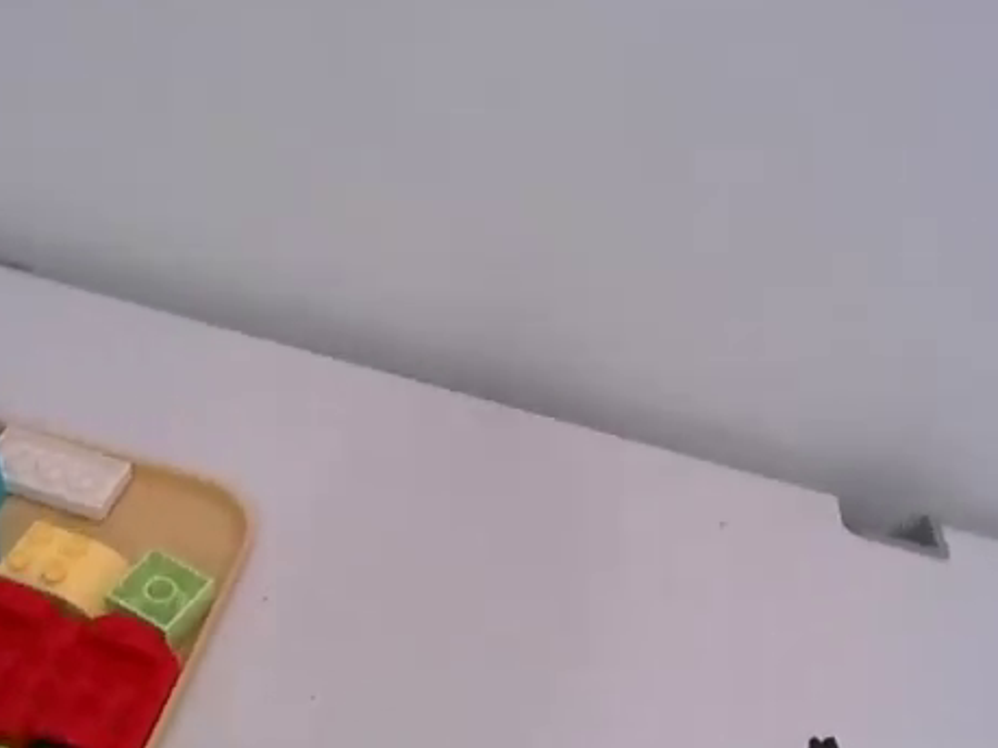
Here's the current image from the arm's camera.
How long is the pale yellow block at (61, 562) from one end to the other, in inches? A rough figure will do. 2 inches
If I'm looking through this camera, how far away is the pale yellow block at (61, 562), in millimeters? 359 millimeters
